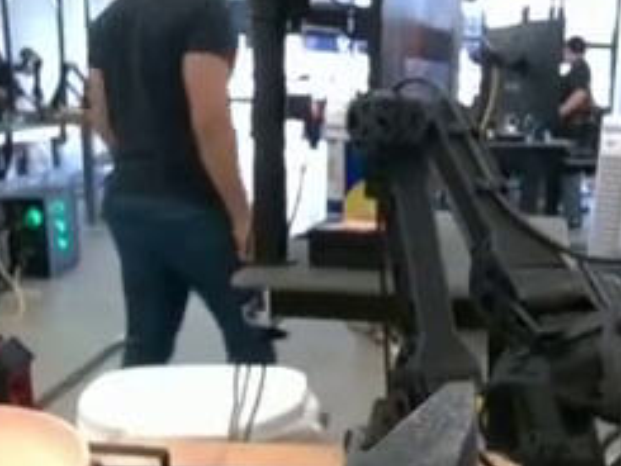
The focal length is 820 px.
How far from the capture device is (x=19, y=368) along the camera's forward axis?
2528 mm

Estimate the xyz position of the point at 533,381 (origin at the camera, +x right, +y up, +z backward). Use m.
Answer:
(0.145, -0.097, -0.516)

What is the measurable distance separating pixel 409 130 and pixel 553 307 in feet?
0.712

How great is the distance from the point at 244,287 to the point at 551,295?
24.51 inches

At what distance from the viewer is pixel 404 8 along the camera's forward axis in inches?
40.68

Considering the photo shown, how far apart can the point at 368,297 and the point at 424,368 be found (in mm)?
374

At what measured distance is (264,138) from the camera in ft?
3.758

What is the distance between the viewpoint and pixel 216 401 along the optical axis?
5.041 ft

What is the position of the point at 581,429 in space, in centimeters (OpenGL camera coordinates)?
(17.5, -12.7, -50.4)

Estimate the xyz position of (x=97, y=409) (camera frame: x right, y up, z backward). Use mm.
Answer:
(-366, -314, -1531)

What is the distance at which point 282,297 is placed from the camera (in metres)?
1.121

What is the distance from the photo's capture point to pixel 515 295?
563mm

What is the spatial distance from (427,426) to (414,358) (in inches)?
25.25

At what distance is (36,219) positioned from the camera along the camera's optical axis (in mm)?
4799

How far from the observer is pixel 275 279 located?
1132mm

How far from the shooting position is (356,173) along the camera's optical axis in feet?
4.163
